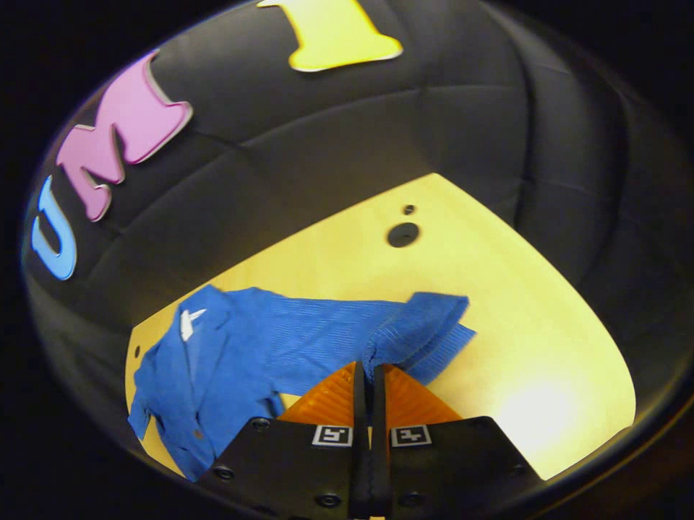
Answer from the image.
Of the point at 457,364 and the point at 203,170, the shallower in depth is the point at 457,364.
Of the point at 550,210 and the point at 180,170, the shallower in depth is the point at 180,170.
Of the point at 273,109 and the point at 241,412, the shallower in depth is the point at 241,412.
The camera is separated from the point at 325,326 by eleven inches.
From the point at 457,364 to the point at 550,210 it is twenty-one inches.
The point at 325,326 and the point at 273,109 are fourteen inches apart.
